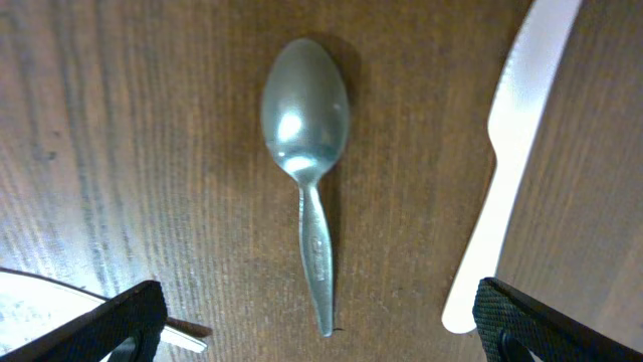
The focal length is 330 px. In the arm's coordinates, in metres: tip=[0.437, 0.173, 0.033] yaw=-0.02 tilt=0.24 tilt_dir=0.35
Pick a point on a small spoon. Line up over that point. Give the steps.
Small spoon: pixel (304, 107)
Going straight down, the gripper lands at: (296, 228)
Gap right in the image: about 0.001 m
Gap up in the image: about 0.050 m
Image right, in the arm's axes = (cos(yaw), sin(yaw)) = (cos(-0.02), sin(-0.02)) = (1.000, -0.020)
Image up, in the arm's axes = (-sin(yaw), cos(yaw)) = (0.020, 1.000)
Move = gap right * image right + gap up * image up = 0.001 * (1.000, -0.020) + 0.050 * (0.020, 1.000) = (0.002, 0.050) m
Target = tip + move = (0.437, 0.173) + (0.002, 0.050) = (0.439, 0.223) m
Distance to move = sqrt(0.002^2 + 0.050^2) = 0.050 m
Already lined up (within 0.02 m)? 0.050 >= 0.02, so no
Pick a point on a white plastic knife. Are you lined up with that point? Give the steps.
White plastic knife: pixel (527, 75)
Going straight down, the gripper lands at: (296, 228)
Gap right in the image: about 0.093 m
Gap up in the image: about 0.059 m
Image right, in the arm's axes = (cos(yaw), sin(yaw)) = (cos(-0.02), sin(-0.02)) = (1.000, -0.020)
Image up, in the arm's axes = (-sin(yaw), cos(yaw)) = (0.020, 1.000)
Move = gap right * image right + gap up * image up = 0.093 * (1.000, -0.020) + 0.059 * (0.020, 1.000) = (0.094, 0.057) m
Target = tip + move = (0.437, 0.173) + (0.094, 0.057) = (0.531, 0.230) m
Distance to move = sqrt(0.094^2 + 0.057^2) = 0.110 m
Lined up (within 0.02 m)? 0.110 >= 0.02, so no
